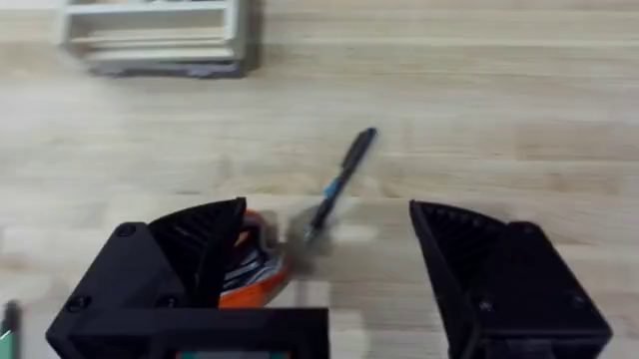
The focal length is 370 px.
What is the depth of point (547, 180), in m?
0.397
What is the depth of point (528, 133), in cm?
40.7
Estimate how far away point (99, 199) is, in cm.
41.8
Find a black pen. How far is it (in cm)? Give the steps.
Position in the image: (364, 139)
Opposite edges: (305, 241), (371, 127)
Size in the image = sqrt((371 - 305)^2 + (241 - 127)^2) = 132 px
Physical size: about 14.7 cm
Depth = focal length * physical size / size in the image = 370 * 14.7 / 132 = 41.2 cm
